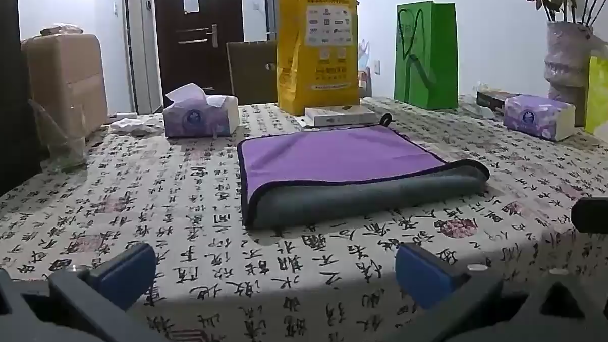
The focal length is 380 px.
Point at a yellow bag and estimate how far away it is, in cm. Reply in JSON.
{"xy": [316, 49], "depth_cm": 81.4}
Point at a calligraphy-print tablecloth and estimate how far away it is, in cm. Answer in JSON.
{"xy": [177, 201], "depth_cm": 44.4}
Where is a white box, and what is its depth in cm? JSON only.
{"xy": [341, 118], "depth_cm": 75.2}
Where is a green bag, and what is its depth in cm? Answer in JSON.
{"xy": [428, 54], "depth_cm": 84.0}
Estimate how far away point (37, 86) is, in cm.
58.3
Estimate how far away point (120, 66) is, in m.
3.367
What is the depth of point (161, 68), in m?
4.889
